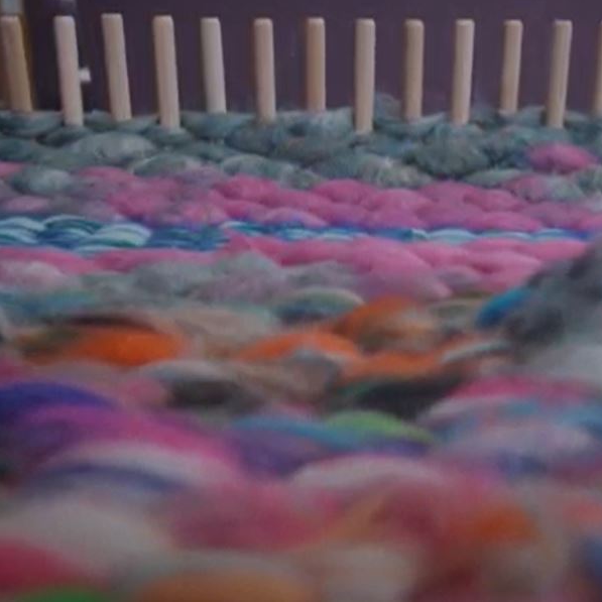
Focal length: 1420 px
Is the orange wool tuft at pixel column 118, row 347 less than 30 cm out from the lens?
A. Yes
B. No
Answer:
B.
For the point at column 346, row 174 and the point at column 168, row 449, how much farther from the camera is the first?
A. 19.4 cm
B. 47.8 cm
C. 30.5 cm
Answer:
C.
Is the separation between the wooden dowel at pixel column 364, row 74 and the camera under 97 cm?
A. No
B. Yes
Answer:
B.
Between the point at column 424, row 493 and the point at column 368, row 330, which is further from where the shot was taken?
A. the point at column 424, row 493
B. the point at column 368, row 330
Answer:
B.
